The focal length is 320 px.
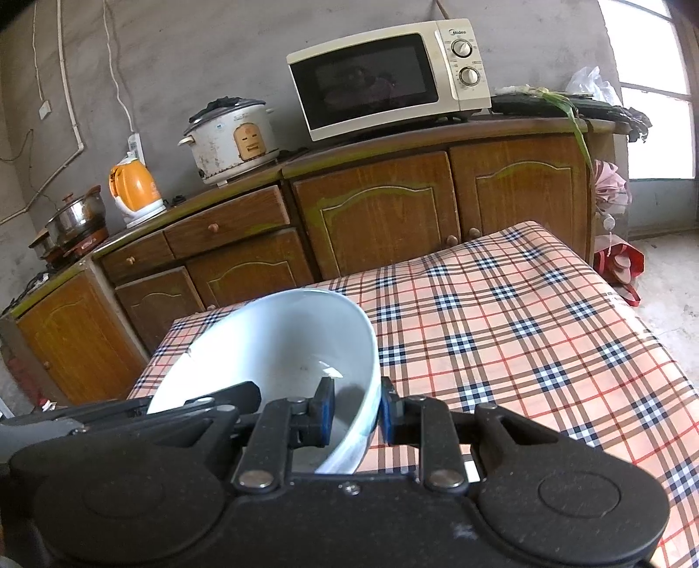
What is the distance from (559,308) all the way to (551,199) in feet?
1.31

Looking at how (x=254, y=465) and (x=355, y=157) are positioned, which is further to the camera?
(x=355, y=157)

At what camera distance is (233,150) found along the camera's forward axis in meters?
0.82

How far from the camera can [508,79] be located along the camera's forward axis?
87.8 centimetres

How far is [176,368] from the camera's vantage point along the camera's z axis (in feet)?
0.51

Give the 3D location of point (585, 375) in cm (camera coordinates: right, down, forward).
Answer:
(28.6, 8.4, 31.6)

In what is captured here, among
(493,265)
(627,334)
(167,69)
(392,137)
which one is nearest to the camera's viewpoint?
(627,334)

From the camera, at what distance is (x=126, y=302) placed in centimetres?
96.8

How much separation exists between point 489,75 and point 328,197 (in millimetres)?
823

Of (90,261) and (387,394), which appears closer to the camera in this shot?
(387,394)

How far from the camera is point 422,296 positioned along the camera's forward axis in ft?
1.80

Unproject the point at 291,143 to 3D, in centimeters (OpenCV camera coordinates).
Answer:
(-21.5, -60.0, 108.5)

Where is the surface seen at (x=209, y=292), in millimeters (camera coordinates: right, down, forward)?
(-422, -42, 914)

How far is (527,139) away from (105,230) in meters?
1.49

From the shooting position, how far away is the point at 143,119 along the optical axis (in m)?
1.04

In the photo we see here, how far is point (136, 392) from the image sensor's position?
51.9 centimetres

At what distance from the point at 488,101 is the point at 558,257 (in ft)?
1.37

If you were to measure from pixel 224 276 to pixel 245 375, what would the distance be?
77.6 centimetres

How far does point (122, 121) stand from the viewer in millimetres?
1035

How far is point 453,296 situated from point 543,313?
156 millimetres

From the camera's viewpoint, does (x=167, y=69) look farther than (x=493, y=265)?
Yes

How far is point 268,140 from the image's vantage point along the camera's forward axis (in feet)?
2.88

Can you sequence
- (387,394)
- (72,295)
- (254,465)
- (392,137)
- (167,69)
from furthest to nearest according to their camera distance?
(167,69) > (72,295) > (392,137) > (387,394) > (254,465)
